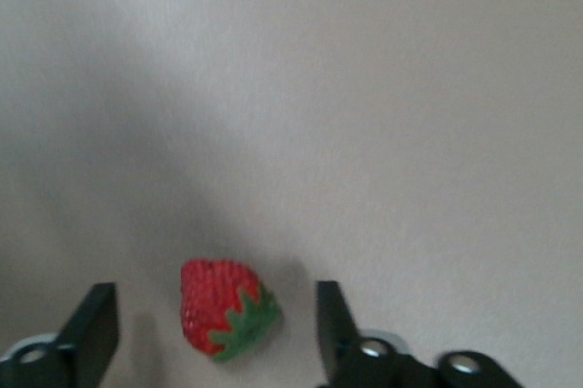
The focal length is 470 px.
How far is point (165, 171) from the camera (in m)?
0.18
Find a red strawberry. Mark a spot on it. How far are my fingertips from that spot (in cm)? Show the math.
Where the fingertips would meet: at (217, 303), depth ≈ 16.4 cm
Red strawberry: at (227, 306), depth ≈ 15.0 cm
Forward = object depth − fingertip depth = 15.0 − 16.4 = -1.4 cm
Right of the fingertips ≈ 0.4 cm
Down from the fingertips ≈ -0.4 cm
Straight-line distance = √(forward² + right² + down²) = √((-1.4)² + 0.4² + (-0.4)²) = 1.5 cm
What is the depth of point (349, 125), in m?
0.19
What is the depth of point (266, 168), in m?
0.18
